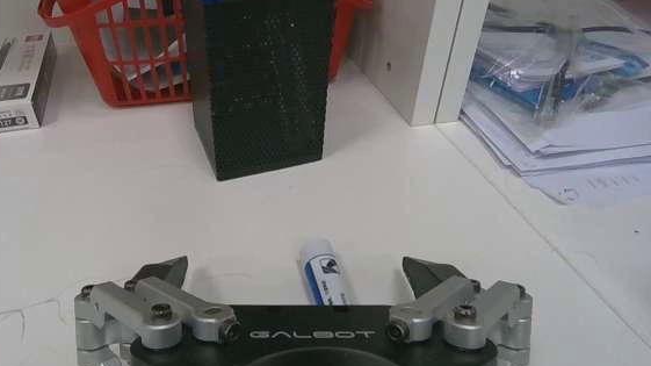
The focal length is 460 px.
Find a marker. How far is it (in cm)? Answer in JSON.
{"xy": [324, 277], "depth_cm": 20.0}
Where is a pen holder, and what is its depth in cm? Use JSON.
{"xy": [258, 50], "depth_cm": 24.3}
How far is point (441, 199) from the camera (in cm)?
27.1
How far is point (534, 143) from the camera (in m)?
0.291
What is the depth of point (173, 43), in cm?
32.5
